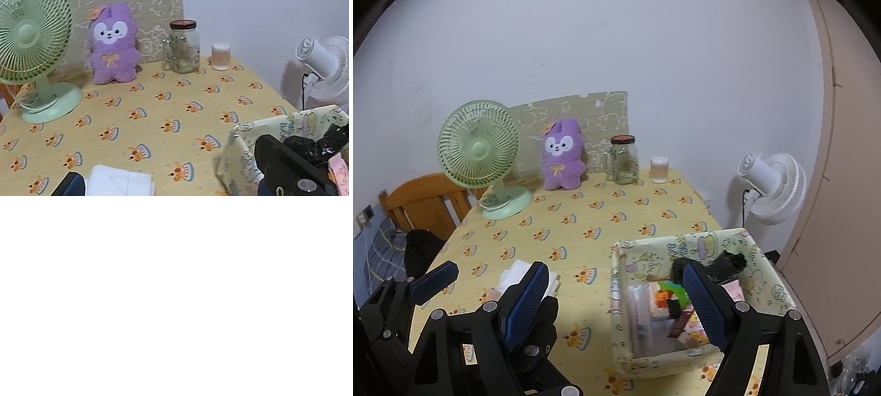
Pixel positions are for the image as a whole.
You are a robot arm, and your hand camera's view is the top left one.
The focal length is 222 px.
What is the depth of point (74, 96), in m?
0.516
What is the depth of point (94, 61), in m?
0.555
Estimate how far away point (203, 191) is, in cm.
29.1
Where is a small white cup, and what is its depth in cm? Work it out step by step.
Pixel: (220, 57)
Endpoints: (220, 43), (220, 71)
Size in pixels = 71 - 43 = 28 px
True size ≈ 8.0 cm
Depth = focal length · true size / size in pixels = 222 · 8.0 / 28 = 63.4 cm
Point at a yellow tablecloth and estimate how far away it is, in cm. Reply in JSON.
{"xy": [139, 135], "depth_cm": 40.1}
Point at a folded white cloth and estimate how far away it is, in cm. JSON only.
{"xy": [122, 194], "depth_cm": 26.0}
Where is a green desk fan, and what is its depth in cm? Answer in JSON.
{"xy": [23, 37], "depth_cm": 30.9}
